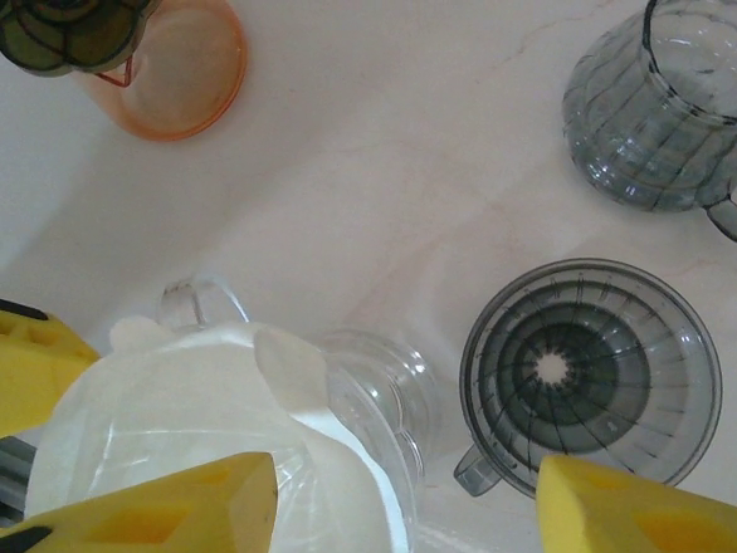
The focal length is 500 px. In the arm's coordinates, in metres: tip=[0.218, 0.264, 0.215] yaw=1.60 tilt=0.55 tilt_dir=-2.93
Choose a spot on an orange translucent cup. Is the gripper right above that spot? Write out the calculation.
Orange translucent cup: pixel (181, 63)
Spot straight below the gripper: (442, 382)
Error right in the image ≈ -0.172 m
Error up in the image ≈ 0.207 m
Image right, in the arm's axes = (cos(yaw), sin(yaw)) = (cos(1.60), sin(1.60)) = (-0.029, 1.000)
Image up, in the arm's axes = (-sin(yaw), cos(yaw)) = (-1.000, -0.029)
Move = error right × image right + error up × image up = -0.172 × (-0.029, 1.000) + 0.207 × (-1.000, -0.029) = (-0.202, -0.178) m
New position = tip + move = (0.218, 0.264) + (-0.202, -0.178) = (0.016, 0.086) m
Length of the move = √((-0.202)² + (-0.178)²) = 0.269 m
Lined up (within 0.02 m)? 0.269 ≥ 0.02, so no
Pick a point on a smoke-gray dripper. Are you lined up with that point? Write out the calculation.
Smoke-gray dripper: pixel (589, 371)
Spot straight below the gripper: (442, 382)
Error right in the image ≈ 0.080 m
Error up in the image ≈ 0.009 m
Image right, in the arm's axes = (cos(yaw), sin(yaw)) = (cos(1.60), sin(1.60)) = (-0.029, 1.000)
Image up, in the arm's axes = (-sin(yaw), cos(yaw)) = (-1.000, -0.029)
Move = error right × image right + error up × image up = 0.080 × (-0.029, 1.000) + 0.009 × (-1.000, -0.029) = (-0.011, 0.080) m
New position = tip + move = (0.218, 0.264) + (-0.011, 0.080) = (0.207, 0.344) m
Length of the move = √((-0.011)² + 0.080²) = 0.081 m
Lined up (within 0.02 m)? 0.081 ≥ 0.02, so no
